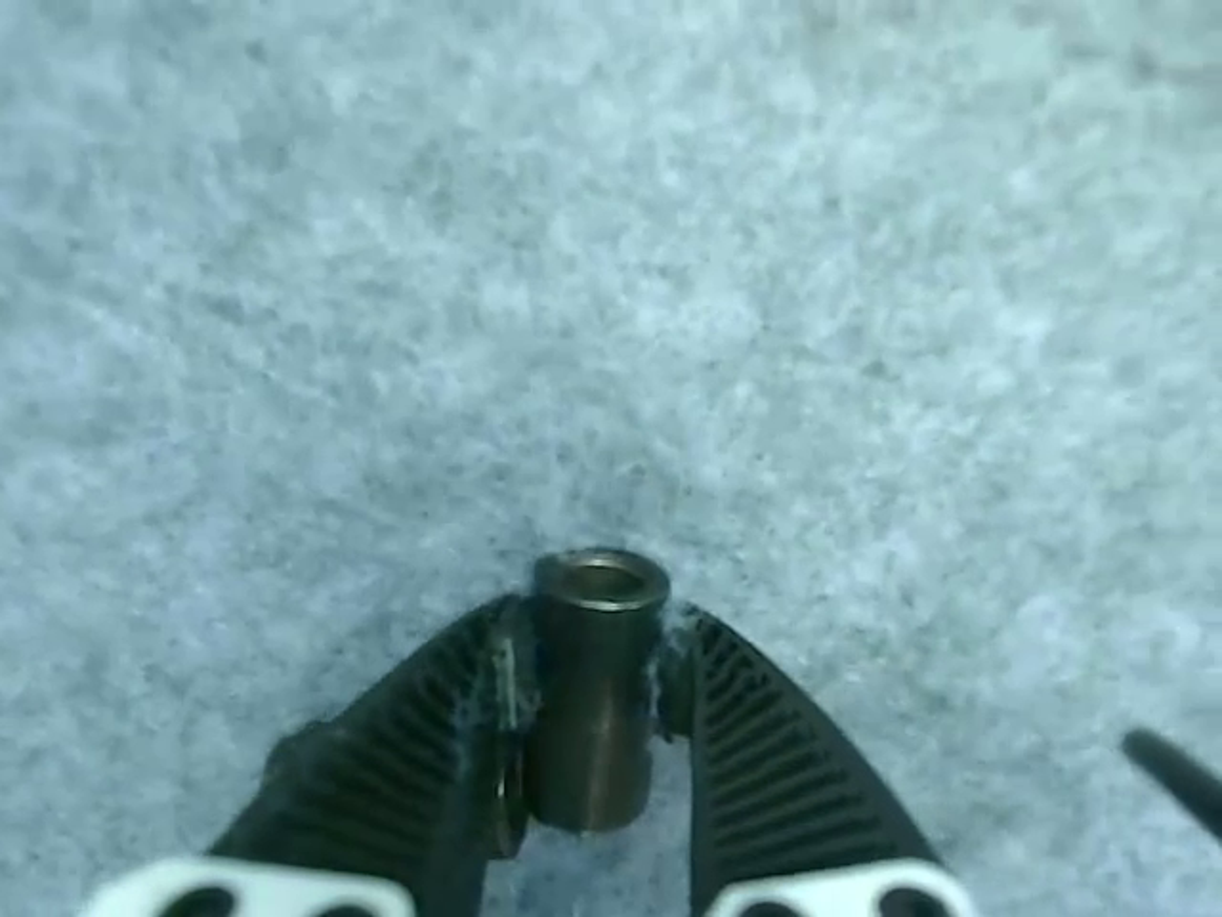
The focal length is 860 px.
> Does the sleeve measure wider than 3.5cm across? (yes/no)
No
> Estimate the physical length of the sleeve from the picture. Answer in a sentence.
My estimate is 3.6cm.
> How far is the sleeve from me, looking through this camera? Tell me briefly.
Depth: 10.7cm.
